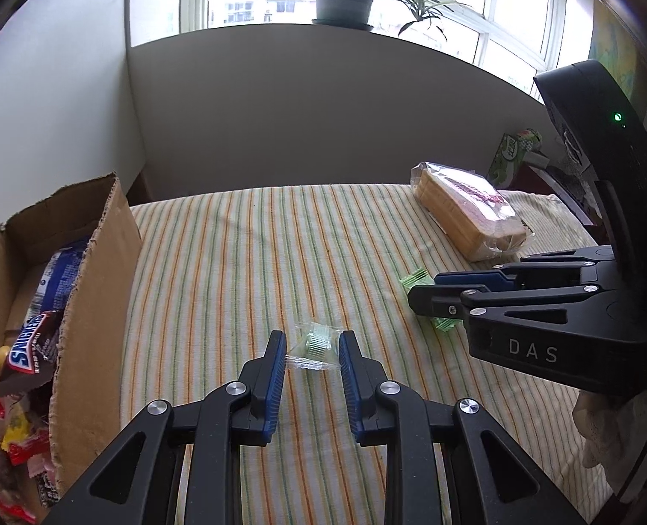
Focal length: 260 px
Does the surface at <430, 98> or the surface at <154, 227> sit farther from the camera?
The surface at <430, 98> is further away.
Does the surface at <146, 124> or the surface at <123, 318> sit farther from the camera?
The surface at <146, 124> is further away.
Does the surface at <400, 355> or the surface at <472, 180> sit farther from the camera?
The surface at <472, 180> is further away.
